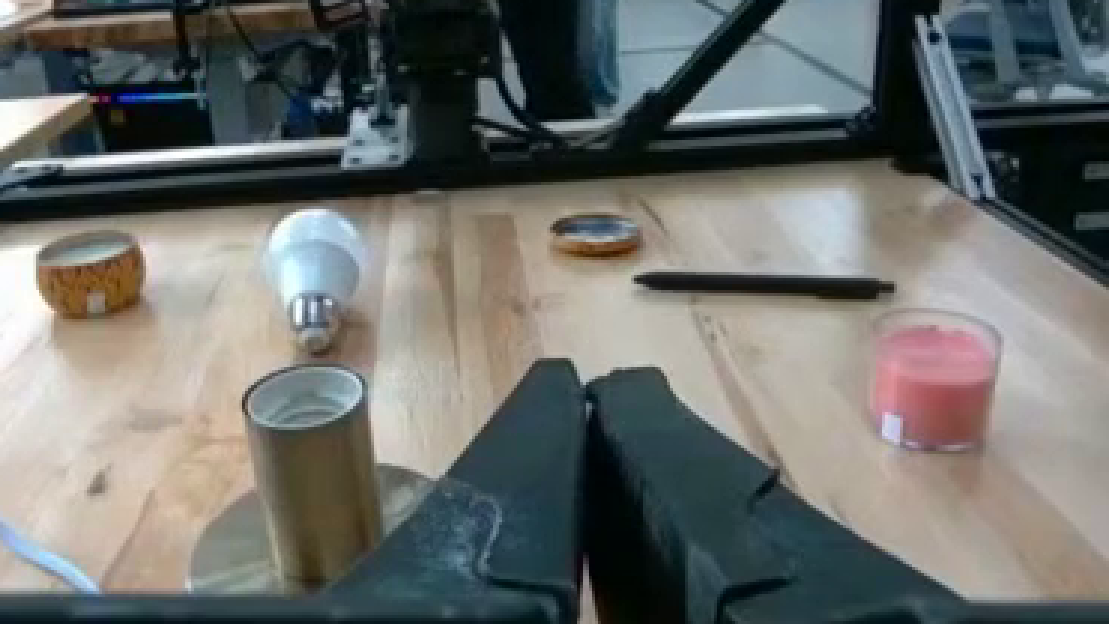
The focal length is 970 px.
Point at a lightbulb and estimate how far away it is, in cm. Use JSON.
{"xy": [318, 249], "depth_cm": 52.5}
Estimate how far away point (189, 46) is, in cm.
215.5
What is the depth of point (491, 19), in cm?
71.7
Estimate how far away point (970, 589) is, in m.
0.326
